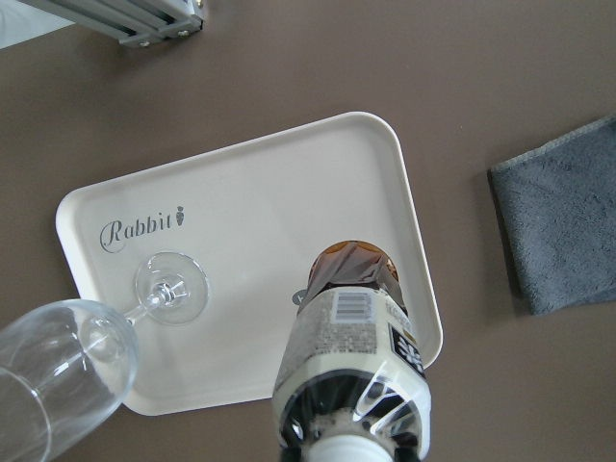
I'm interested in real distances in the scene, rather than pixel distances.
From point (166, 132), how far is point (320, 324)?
0.273m

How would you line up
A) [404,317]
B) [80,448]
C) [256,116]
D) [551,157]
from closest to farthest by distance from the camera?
[404,317], [551,157], [256,116], [80,448]

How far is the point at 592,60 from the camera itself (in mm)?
318

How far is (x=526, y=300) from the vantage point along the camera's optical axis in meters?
0.342

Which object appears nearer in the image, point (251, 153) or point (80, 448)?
point (251, 153)

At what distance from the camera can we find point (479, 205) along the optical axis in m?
0.350

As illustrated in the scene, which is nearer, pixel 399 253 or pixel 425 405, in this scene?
pixel 425 405

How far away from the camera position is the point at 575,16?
315 mm

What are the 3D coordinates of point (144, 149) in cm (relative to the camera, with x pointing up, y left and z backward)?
(6.8, 14.1, -38.1)

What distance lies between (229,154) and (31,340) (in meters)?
0.203

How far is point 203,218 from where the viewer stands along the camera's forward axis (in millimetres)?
385

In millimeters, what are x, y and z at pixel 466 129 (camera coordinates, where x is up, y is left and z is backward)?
(77, -120, -340)

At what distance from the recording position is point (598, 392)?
0.364m

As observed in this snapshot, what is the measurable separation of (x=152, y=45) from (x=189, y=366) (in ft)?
0.929

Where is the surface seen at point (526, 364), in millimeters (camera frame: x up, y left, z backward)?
(-112, -180, -369)

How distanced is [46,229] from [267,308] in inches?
8.56

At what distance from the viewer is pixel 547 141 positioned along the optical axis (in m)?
0.333

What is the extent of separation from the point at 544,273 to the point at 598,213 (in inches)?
2.31

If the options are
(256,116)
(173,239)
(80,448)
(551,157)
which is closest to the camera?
(551,157)

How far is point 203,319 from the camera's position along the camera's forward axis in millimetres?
404

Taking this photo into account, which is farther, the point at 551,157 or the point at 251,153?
the point at 251,153

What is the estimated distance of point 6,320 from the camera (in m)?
0.437

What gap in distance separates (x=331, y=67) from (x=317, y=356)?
10.37 inches
